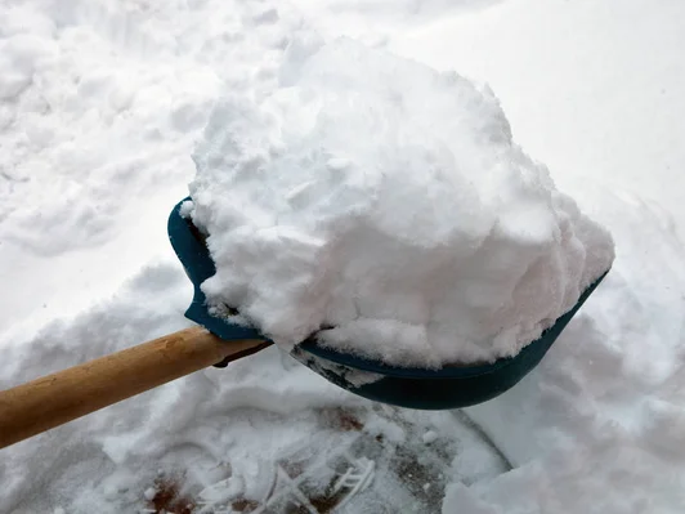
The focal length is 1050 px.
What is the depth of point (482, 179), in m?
0.958
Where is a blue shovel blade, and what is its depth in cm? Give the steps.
Position in the image: (365, 369)
Opposite edges: (195, 291), (507, 388)
Apparent size = √((507 − 195)² + (388 − 291)²) = 327 px
Real size ≈ 31.0 cm
Distance from the camera = focal length × real size ÷ apparent size = 1050 × 31.0 ÷ 327 = 99.5 cm
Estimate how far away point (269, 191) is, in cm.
94.6
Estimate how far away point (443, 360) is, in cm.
96.3
